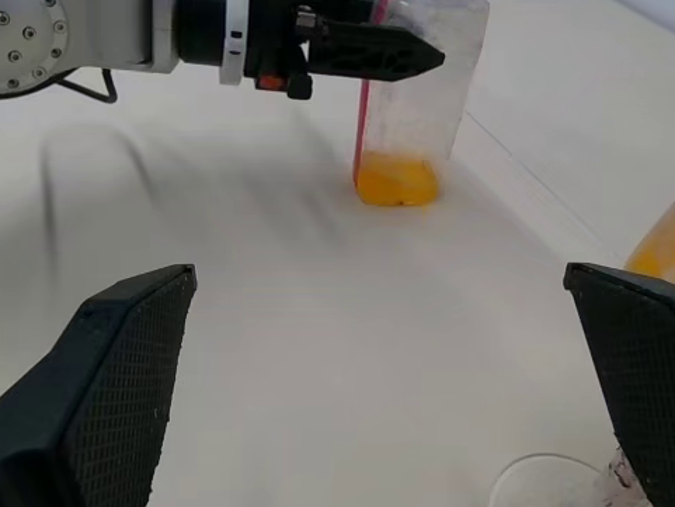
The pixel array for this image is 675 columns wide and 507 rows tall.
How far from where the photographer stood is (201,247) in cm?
32.8

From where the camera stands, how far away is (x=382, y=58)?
0.282 m

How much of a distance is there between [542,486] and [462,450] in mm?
35

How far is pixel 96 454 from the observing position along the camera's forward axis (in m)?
0.062

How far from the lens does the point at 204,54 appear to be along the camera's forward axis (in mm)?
276

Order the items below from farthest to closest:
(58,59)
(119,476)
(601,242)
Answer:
(601,242)
(58,59)
(119,476)

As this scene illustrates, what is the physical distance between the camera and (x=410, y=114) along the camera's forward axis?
0.316 meters

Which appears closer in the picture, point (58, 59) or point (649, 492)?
point (649, 492)

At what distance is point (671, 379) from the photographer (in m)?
0.074

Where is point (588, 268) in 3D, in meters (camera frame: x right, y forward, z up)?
(0.045, 0.099, -0.003)

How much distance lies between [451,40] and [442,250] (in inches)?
4.95

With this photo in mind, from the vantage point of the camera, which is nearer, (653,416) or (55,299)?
(653,416)

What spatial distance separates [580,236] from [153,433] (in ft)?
1.135

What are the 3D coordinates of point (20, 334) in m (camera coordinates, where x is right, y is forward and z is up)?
(-0.160, 0.275, -0.041)

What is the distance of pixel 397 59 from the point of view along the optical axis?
286 mm

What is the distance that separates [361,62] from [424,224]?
123 millimetres

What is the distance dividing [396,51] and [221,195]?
0.495 ft

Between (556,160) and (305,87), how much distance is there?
23.8 centimetres

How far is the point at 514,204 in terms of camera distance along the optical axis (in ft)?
1.271

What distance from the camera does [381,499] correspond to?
231 millimetres

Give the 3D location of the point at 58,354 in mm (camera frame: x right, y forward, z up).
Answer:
(-34, 67, -12)

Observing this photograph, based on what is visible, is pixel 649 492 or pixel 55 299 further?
pixel 55 299

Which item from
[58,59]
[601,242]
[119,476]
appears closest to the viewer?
[119,476]
